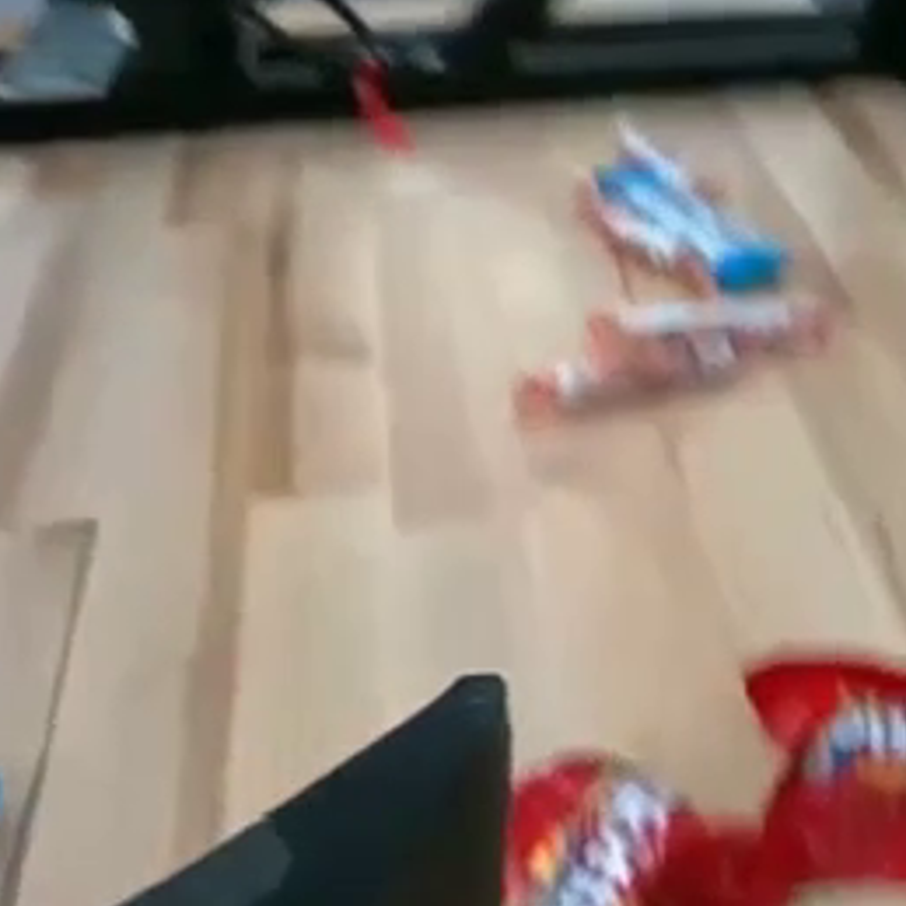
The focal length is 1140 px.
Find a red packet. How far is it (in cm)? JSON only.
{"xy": [848, 830], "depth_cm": 25.2}
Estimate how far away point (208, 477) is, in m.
0.35
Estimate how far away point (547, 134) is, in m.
0.54
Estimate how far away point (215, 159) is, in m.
0.52
